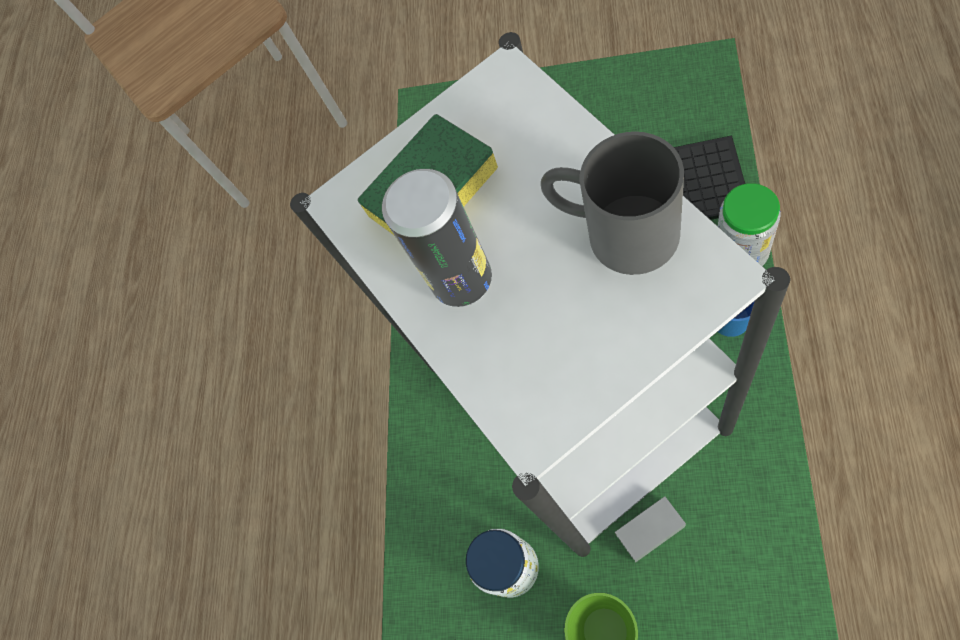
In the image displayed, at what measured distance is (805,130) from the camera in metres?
2.032

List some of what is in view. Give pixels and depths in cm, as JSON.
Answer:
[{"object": "jar", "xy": [751, 219], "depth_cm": 100.0}]

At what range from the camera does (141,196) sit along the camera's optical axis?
2421 millimetres

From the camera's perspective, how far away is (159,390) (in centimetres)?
215.2

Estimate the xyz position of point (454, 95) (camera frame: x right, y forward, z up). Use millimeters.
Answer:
(-24, 724, 209)

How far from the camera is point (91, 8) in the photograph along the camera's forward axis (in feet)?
9.154

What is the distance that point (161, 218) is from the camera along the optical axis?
2372 millimetres

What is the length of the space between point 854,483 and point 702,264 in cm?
132.4

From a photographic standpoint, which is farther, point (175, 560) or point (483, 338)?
point (175, 560)

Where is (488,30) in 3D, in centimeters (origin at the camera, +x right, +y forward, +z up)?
(2.6, 237.5, 88.3)

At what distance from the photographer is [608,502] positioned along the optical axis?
1027 millimetres

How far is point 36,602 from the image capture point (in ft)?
6.553

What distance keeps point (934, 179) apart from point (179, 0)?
1967mm

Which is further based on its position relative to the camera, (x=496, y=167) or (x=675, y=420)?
(x=675, y=420)

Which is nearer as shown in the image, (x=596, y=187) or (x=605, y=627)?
(x=596, y=187)

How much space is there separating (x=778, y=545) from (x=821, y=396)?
91.0 cm

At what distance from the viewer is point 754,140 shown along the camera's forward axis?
6.734 ft

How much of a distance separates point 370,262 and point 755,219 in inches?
21.96
